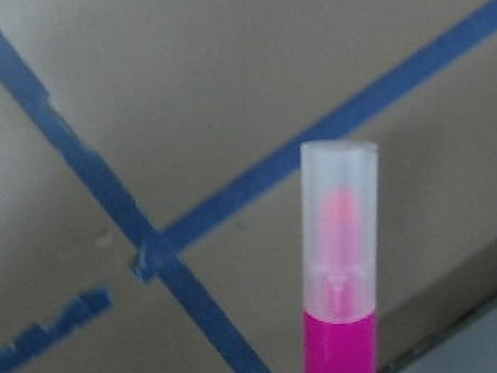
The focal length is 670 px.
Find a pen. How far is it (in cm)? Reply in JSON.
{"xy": [337, 169], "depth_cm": 13.9}
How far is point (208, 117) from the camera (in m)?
0.220
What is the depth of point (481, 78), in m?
0.224
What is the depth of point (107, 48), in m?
0.214
